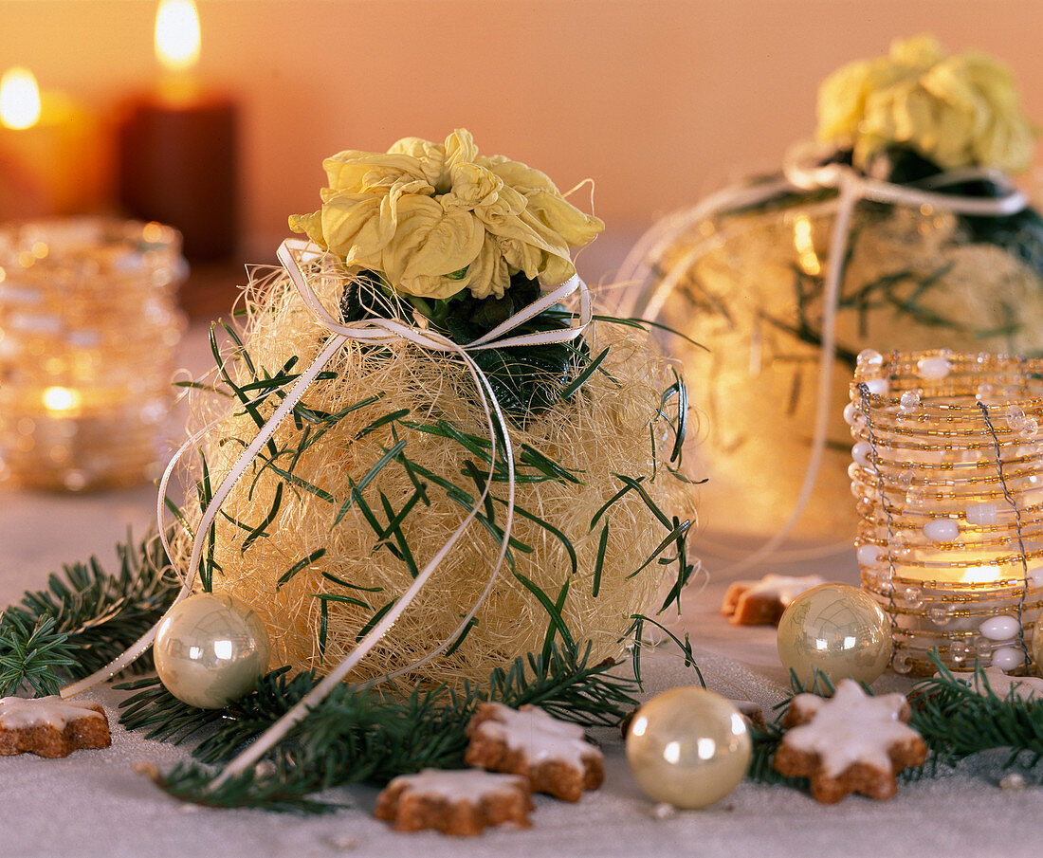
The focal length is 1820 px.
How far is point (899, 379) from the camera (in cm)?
54.0
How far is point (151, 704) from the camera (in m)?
0.488
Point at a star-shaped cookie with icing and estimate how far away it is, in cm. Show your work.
Location: (849, 742)
Opposite edges: (781, 744), (924, 741)
Size in pixels = √((924 − 781)² + (744 − 741)²) = 143 px
True size ≈ 3.4 cm
Distance = focal length × true size ÷ size in pixels = 1820 × 3.4 ÷ 143 = 43.3 cm
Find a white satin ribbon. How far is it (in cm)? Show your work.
Location: (336, 340)
Opposite edges: (215, 782), (574, 278)
Size in pixels = √((574 − 215)² + (782 − 278)²) = 619 px
True size ≈ 15.8 cm
Distance = focal length × true size ÷ size in pixels = 1820 × 15.8 ÷ 619 = 46.5 cm
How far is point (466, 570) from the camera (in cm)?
46.9
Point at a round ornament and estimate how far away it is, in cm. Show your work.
Location: (688, 747)
Opposite edges: (627, 749), (752, 745)
Size in pixels = √((752 − 627)² + (749 − 745)²) = 125 px
True size ≈ 2.9 cm
Distance = focal length × true size ÷ size in pixels = 1820 × 2.9 ÷ 125 = 42.2 cm
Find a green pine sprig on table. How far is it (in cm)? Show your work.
Location: (360, 726)
Opposite edges: (152, 773), (635, 685)
Size in pixels = √((635 − 152)² + (773 − 685)²) = 491 px
True size ≈ 12.1 cm
Distance = focal length × true size ÷ size in pixels = 1820 × 12.1 ÷ 491 = 44.9 cm
